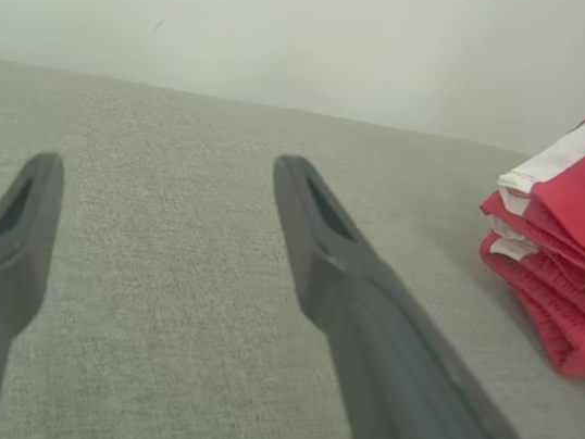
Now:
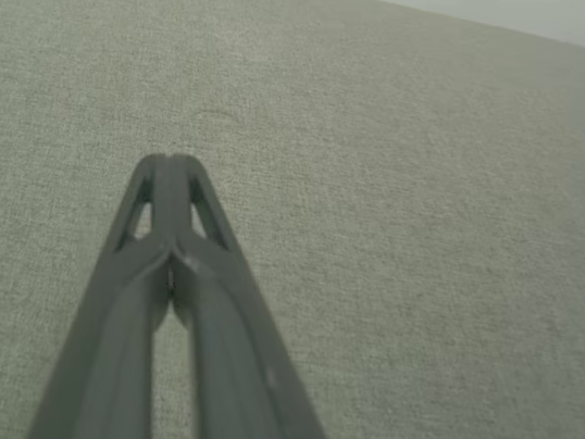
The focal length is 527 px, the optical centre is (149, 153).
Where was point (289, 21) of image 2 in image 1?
[9, 148]
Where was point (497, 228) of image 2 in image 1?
out of view
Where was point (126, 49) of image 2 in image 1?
out of view
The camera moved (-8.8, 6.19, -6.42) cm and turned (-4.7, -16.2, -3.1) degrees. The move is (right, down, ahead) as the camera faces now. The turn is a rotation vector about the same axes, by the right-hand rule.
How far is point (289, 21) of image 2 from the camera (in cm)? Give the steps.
Same point in image 1: (9, 148)
Lens distortion: small
With the camera's turn undone = (9, 148) rotated by (4.7, 16.2, 3.1) degrees = (163, 102)
Disparity in x = 163 - 289 = -126 px
Pixels from centre = 163 - 149 = 14 px
Depth = (focal length × move right - pixels from centre × move ahead) / disparity = (527 × (-8.8) - 14 × (-6.42)) / (-126) = (-4637.6 - (-89.88)) / (-126) = -4547.72 / (-126) = 36.1 cm
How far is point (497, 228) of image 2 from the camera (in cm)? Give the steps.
Same point in image 1: out of view, so can't triangulate
Estimated depth ≈ 23.4 cm
